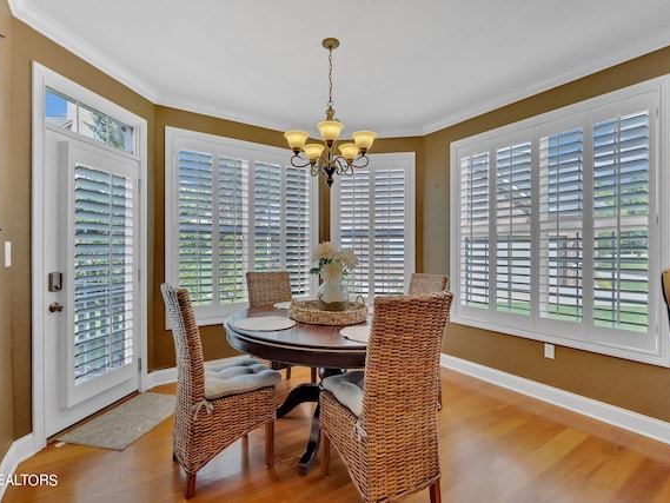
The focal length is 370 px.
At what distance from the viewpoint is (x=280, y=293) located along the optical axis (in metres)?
3.43

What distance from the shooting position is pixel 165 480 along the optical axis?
6.52ft

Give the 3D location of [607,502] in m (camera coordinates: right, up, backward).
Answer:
(1.36, -1.26, -1.87)

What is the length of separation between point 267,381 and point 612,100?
121 inches

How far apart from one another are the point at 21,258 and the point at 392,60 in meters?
2.81

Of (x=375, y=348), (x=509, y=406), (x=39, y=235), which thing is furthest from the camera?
(x=509, y=406)

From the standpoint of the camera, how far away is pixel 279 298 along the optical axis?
342cm

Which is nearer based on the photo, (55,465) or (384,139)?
(55,465)

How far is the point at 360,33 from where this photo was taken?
2.40 m

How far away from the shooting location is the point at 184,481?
198 cm

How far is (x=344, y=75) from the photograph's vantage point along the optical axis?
9.89 ft

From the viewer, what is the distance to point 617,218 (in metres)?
2.66

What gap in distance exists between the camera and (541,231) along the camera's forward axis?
10.3 feet

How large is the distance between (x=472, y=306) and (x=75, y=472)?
3.38 metres

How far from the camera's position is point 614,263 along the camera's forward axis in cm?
268

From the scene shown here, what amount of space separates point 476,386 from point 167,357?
289cm

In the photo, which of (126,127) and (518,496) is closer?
(518,496)

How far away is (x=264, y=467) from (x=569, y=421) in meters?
2.23

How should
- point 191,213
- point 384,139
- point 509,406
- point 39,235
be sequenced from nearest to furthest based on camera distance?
point 39,235 < point 509,406 < point 191,213 < point 384,139

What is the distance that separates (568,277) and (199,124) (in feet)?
11.7

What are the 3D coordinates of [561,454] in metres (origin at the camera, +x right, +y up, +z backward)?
(1.40, -1.26, -2.31)

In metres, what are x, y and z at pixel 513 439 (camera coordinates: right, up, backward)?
(1.19, -1.26, -2.48)

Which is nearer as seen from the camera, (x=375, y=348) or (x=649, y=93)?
(x=375, y=348)
